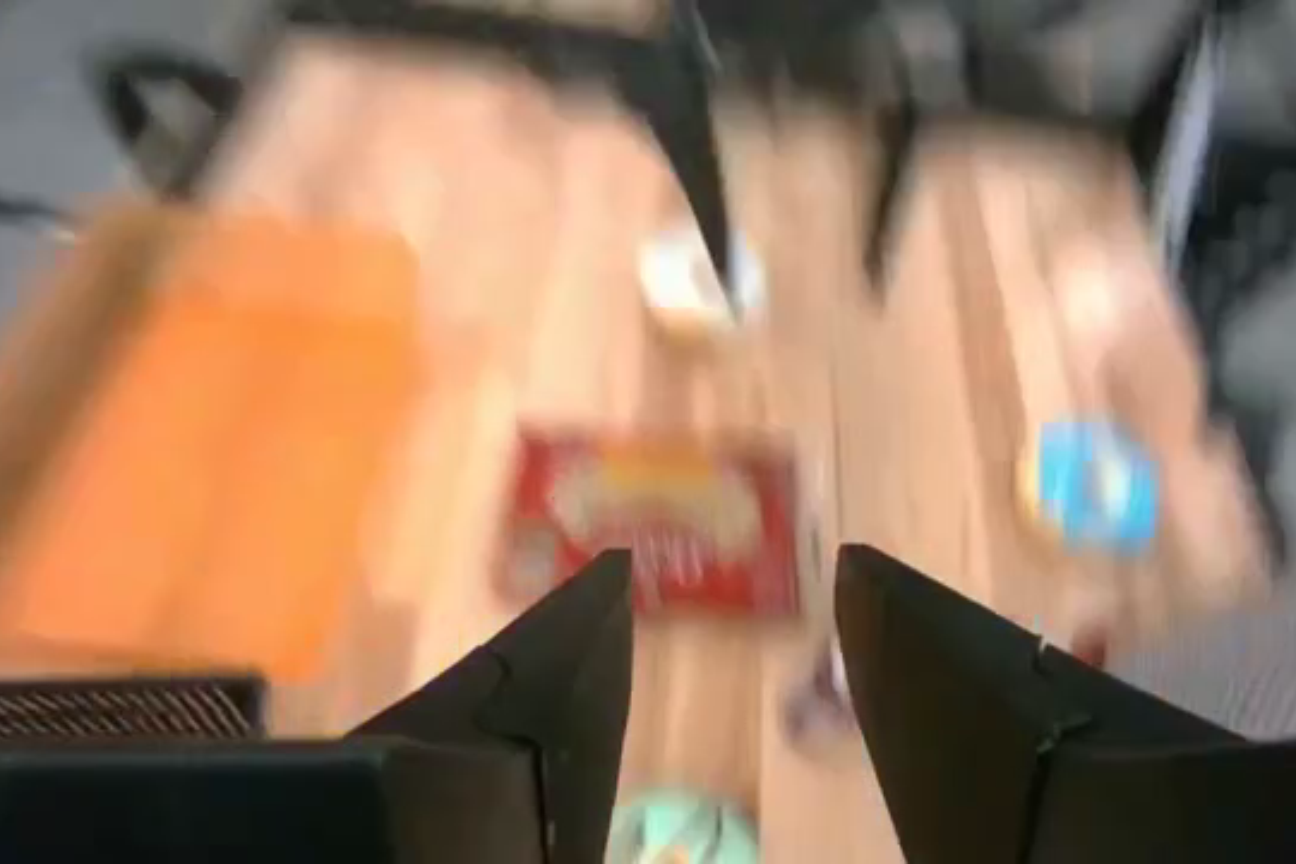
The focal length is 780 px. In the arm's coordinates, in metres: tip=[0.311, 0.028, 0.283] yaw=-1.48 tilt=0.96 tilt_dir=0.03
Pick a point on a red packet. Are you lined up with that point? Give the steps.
Red packet: at (678, 500)
Going straight down, the gripper lands at: (646, 852)
Offset right in the image ≈ 0.014 m
Offset up in the image ≈ 0.174 m
Image right, in the arm's axes = (cos(yaw), sin(yaw)) = (cos(-1.48), sin(-1.48)) = (0.091, -0.996)
Image up, in the arm's axes = (-sin(yaw), cos(yaw)) = (0.996, 0.091)
Move = offset right × image right + offset up × image up = 0.014 × (0.091, -0.996) + 0.174 × (0.996, 0.091) = (0.175, 0.002) m
Target = tip + move = (0.311, 0.028) + (0.175, 0.002) = (0.486, 0.030) m
Length of the move = √(0.175² + 0.002²) = 0.175 m
Lined up (within 0.02 m)? 0.175 ≥ 0.02, so no
